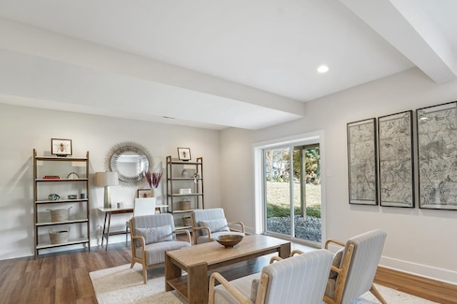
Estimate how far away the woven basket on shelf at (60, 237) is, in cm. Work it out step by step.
Edge pixels: (48, 235), (69, 235)
True size ≈ 36.3 cm
Size in pixels = 69 − 48 = 21 px
Focal length ≈ 250 px
Depth = focal length × true size ÷ size in pixels = 250 × 36.3 ÷ 21 = 432.1 cm
